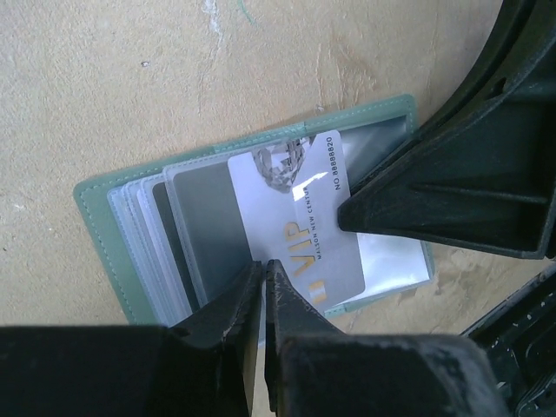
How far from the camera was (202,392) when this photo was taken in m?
0.051

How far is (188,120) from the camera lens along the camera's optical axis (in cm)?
14.5

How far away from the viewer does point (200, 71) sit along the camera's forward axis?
143 mm

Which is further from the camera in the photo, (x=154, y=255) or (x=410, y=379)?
(x=154, y=255)

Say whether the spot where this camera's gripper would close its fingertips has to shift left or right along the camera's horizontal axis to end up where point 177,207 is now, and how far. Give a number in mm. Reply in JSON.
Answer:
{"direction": "left", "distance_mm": 36}

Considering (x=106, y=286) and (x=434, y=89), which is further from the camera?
(x=434, y=89)

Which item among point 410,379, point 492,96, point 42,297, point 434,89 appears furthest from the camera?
point 434,89

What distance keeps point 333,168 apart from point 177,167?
6.9 cm

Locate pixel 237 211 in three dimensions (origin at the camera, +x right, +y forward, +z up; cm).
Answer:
(-2.0, 15.0, 0.0)

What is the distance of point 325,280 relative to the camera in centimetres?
16.8

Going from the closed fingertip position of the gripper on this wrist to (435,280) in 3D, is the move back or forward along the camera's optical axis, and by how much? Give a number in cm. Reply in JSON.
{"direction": "forward", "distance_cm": 6.2}

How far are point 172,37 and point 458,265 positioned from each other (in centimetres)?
20.5

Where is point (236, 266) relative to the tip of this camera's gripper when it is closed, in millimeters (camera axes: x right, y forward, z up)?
(-13, 7, 0)

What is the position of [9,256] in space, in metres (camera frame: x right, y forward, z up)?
(-0.108, 0.132, -0.018)

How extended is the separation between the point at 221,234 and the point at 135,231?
36 millimetres

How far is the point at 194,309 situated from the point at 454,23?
0.657 ft

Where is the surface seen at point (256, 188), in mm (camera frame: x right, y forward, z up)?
(-11, 149, 10)

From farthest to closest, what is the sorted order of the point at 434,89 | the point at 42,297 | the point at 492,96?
the point at 434,89, the point at 42,297, the point at 492,96

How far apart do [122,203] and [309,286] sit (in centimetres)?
9.4

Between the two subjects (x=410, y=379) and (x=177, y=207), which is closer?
(x=410, y=379)

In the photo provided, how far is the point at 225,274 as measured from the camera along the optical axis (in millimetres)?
154

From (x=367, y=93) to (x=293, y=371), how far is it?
164 mm

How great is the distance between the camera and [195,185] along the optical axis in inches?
5.64

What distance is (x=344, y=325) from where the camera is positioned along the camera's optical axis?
7.61 inches

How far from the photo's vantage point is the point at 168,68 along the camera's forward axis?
13.8cm

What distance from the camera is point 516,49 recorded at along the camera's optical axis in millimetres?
118

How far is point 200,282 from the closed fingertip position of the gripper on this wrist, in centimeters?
3.0
